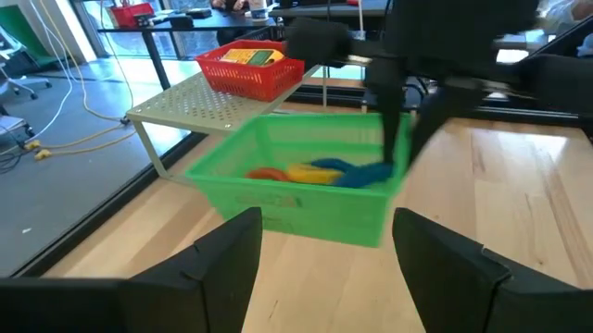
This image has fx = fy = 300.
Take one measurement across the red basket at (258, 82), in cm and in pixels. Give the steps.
Physical span ≈ 16.4 cm
Opposite edges: (201, 68), (303, 72)
Span in pixels = √((303 − 201)² + (72 − 68)²) = 102 px
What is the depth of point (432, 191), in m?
0.462
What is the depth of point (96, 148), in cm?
251.4
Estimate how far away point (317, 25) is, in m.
0.205
